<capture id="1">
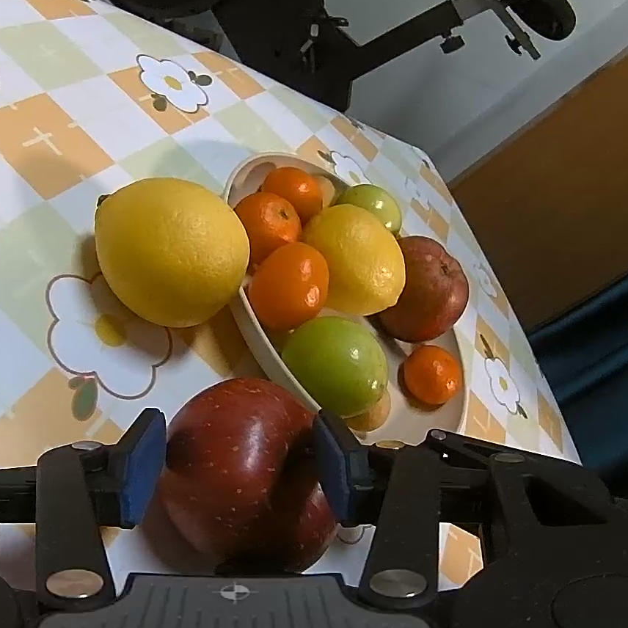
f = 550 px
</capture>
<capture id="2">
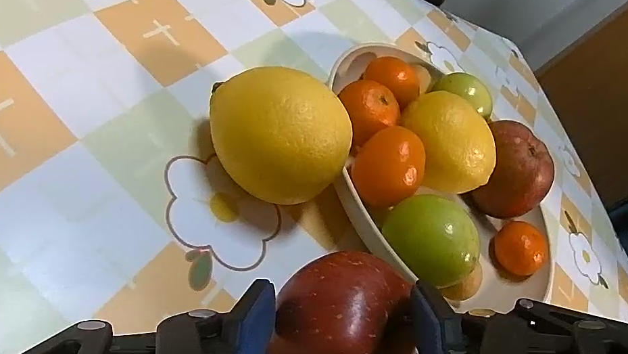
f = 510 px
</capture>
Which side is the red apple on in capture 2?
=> Right.
